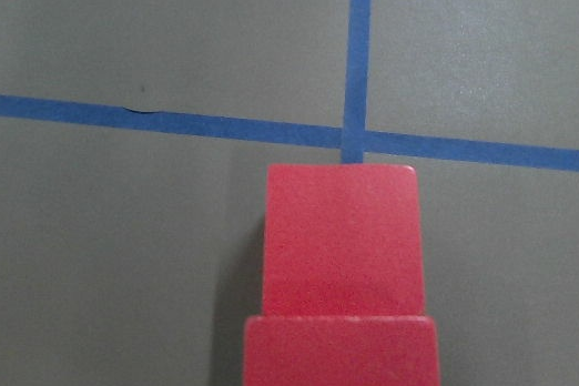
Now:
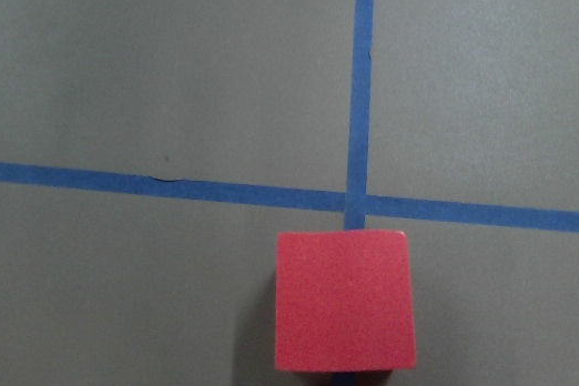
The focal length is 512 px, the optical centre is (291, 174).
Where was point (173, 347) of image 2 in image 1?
[147, 294]
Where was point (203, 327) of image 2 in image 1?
[182, 272]
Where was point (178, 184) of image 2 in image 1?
[155, 116]
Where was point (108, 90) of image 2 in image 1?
[77, 14]
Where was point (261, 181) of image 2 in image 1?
[248, 114]
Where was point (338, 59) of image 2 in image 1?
out of view
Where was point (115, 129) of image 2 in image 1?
[85, 56]
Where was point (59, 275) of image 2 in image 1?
[17, 214]
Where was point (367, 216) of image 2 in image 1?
[366, 154]
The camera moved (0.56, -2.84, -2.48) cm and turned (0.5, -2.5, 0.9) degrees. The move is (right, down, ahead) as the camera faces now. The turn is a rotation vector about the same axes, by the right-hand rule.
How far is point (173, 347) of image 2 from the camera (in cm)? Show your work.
In image 1: (147, 294)
Lens distortion: small
With the camera's turn undone = (147, 294) rotated by (-0.5, 2.5, -0.9) degrees = (172, 299)
Shift in y = 299 - 347 = -48 px
Pixels from centre = 299 - 174 = 125 px
Depth = (focal length * move down - pixels from centre * move ahead) / shift = (512 * (-2.84) - 125 * (-2.48)) / (-48) = (-1454.08 - (-310)) / (-48) = -1144.08 / (-48) = 23.8 cm
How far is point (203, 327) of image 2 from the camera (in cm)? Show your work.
In image 1: (182, 272)
Lens distortion: small
With the camera's turn undone = (182, 272) rotated by (-0.5, 2.5, -0.9) degrees = (207, 277)
Shift in y = 277 - 327 = -50 px
Pixels from centre = 277 - 174 = 103 px
Depth = (focal length * move down - pixels from centre * move ahead) / shift = (512 * (-2.84) - 103 * (-2.48)) / (-50) = (-1454.08 - (-255.44)) / (-50) = -1198.64 / (-50) = 24.0 cm
